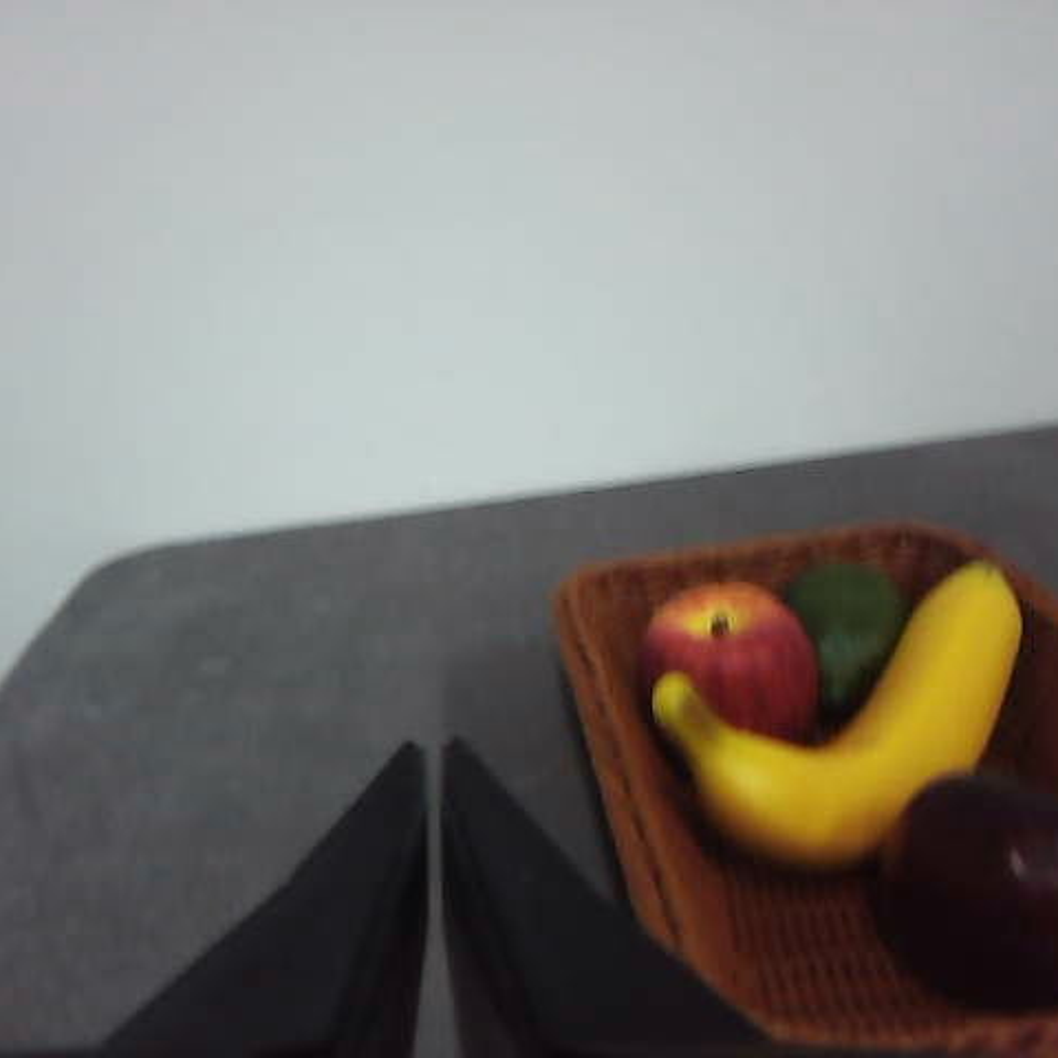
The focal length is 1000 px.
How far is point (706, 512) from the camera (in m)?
0.687
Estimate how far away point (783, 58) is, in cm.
65.3
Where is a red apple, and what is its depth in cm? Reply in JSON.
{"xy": [730, 660], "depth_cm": 37.4}
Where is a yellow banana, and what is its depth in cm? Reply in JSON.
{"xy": [871, 717], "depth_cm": 36.5}
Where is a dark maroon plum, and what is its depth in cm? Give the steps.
Location: (999, 884)
Opposite edges: (949, 995), (1050, 794)
Span in the image = sqrt((1050 - 949)^2 + (995 - 794)^2) = 225 px
True span: about 6.5 cm
Distance = focal length * true span / span in the image = 1000 * 6.5 / 225 = 28.9 cm
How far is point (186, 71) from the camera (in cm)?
64.1
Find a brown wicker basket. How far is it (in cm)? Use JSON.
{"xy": [772, 926], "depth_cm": 33.1}
